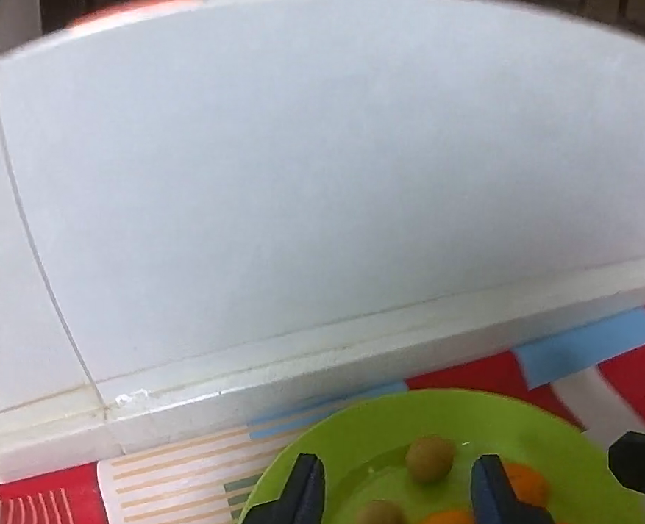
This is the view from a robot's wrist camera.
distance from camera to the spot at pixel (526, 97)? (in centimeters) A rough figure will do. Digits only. 23
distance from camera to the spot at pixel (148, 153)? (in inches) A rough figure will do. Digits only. 8
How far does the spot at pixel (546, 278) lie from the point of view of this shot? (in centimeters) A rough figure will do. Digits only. 30
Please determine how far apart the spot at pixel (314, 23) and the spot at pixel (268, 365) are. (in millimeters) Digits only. 188
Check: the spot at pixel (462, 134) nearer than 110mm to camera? no
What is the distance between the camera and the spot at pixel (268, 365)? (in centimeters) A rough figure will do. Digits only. 26
